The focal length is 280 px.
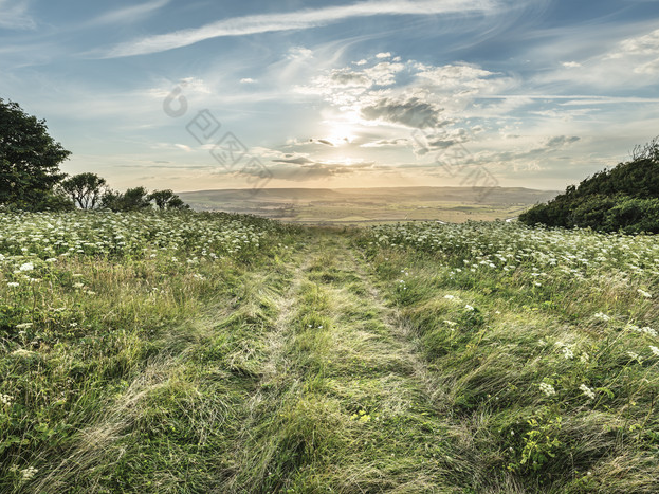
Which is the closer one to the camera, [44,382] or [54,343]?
[44,382]

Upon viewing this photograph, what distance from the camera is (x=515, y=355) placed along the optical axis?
4.26 meters

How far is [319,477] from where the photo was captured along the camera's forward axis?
2533mm

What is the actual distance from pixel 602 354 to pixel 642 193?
2661cm

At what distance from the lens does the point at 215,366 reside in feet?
13.8

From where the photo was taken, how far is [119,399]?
3.18 metres

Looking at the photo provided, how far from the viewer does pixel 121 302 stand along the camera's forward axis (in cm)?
510

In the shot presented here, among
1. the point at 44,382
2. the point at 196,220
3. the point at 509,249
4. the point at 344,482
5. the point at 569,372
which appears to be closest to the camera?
the point at 344,482

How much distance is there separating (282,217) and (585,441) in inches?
1517

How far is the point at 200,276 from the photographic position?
718cm

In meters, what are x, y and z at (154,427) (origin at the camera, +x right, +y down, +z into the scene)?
(-1.94, 2.01, 3.05)

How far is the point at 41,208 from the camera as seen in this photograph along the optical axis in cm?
2684

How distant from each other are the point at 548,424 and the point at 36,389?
5.45m

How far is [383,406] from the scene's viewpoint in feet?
11.6

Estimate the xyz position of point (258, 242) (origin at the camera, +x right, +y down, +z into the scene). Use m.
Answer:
(-3.32, -0.19, 12.90)

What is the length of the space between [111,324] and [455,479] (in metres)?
5.37

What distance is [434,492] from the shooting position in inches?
102

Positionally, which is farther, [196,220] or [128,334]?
[196,220]

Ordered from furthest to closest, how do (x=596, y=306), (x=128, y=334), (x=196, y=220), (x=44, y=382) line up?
(x=196, y=220) > (x=596, y=306) > (x=128, y=334) > (x=44, y=382)

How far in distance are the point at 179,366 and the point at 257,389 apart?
1.20 m

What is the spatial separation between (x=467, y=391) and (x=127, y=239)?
11.5 meters

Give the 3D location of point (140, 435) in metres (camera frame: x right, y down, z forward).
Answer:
(-2.00, 1.99, 2.90)

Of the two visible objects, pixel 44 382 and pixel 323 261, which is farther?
pixel 323 261
